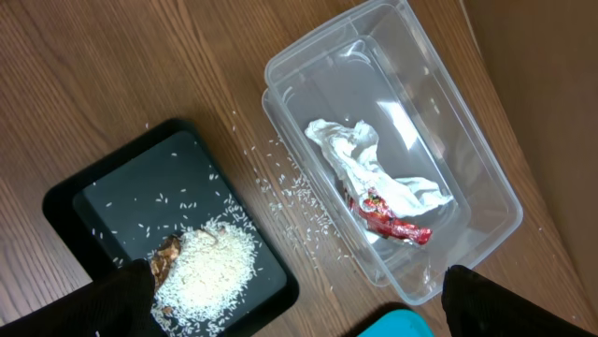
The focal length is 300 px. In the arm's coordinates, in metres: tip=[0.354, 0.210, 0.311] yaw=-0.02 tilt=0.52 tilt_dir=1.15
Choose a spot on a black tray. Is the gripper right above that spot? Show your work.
Black tray: pixel (98, 205)
Spot straight below the gripper: (247, 198)
Error right in the image ≈ -0.181 m
Error up in the image ≈ -0.008 m
Image right, in the arm's axes = (cos(yaw), sin(yaw)) = (cos(-0.02), sin(-0.02)) = (1.000, -0.020)
Image up, in the arm's axes = (-sin(yaw), cos(yaw)) = (0.020, 1.000)
Move = error right × image right + error up × image up = -0.181 × (1.000, -0.020) + (-0.008) × (0.020, 1.000) = (-0.181, -0.004) m
Goal = tip + move = (0.354, 0.210) + (-0.181, -0.004) = (0.173, 0.206) m
Length of the move = √((-0.181)² + (-0.004)²) = 0.181 m
Lined up (within 0.02 m)? 0.181 ≥ 0.02, so no
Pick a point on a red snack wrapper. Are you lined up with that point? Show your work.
Red snack wrapper: pixel (385, 224)
Spot straight below the gripper: (247, 198)
Error right in the image ≈ 0.179 m
Error up in the image ≈ -0.031 m
Image right, in the arm's axes = (cos(yaw), sin(yaw)) = (cos(-0.02), sin(-0.02)) = (1.000, -0.020)
Image up, in the arm's axes = (-sin(yaw), cos(yaw)) = (0.020, 1.000)
Move = error right × image right + error up × image up = 0.179 × (1.000, -0.020) + (-0.031) × (0.020, 1.000) = (0.178, -0.035) m
Goal = tip + move = (0.354, 0.210) + (0.178, -0.035) = (0.532, 0.175) m
Length of the move = √(0.178² + (-0.035)²) = 0.181 m
Lined up (within 0.02 m)? 0.181 ≥ 0.02, so no
